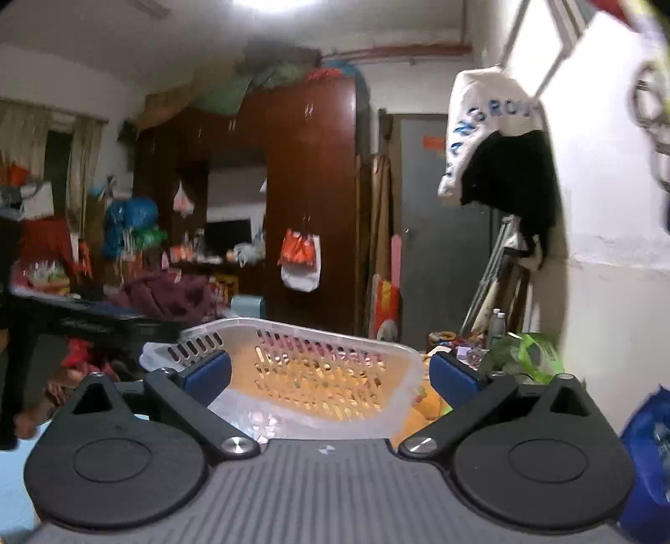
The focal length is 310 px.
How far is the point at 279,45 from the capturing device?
7.901ft

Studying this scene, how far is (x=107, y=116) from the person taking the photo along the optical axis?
108.52 inches

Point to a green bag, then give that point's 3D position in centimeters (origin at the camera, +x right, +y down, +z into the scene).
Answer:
(524, 356), at (41.3, 16.1, 57.5)

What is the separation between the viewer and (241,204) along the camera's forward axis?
314.4 centimetres

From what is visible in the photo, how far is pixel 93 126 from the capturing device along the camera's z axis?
2.623 meters

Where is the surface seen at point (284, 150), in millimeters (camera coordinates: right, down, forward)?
(-414, -1106, 2454)

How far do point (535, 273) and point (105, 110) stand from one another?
4586 mm

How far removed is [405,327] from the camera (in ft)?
8.611

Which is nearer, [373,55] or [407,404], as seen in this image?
[407,404]

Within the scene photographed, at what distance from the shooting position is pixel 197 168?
3.029m

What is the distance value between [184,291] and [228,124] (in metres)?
2.250

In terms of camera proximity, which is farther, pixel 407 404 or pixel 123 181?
pixel 123 181

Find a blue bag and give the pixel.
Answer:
(649, 460)

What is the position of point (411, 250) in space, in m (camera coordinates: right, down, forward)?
(0.651, -0.268, 2.557)

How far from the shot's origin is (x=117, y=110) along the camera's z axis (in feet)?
9.367

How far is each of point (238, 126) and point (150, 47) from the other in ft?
5.462

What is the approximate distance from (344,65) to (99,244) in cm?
317.1

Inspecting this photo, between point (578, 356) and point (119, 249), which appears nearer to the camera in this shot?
point (578, 356)

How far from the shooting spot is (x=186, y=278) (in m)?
1.130
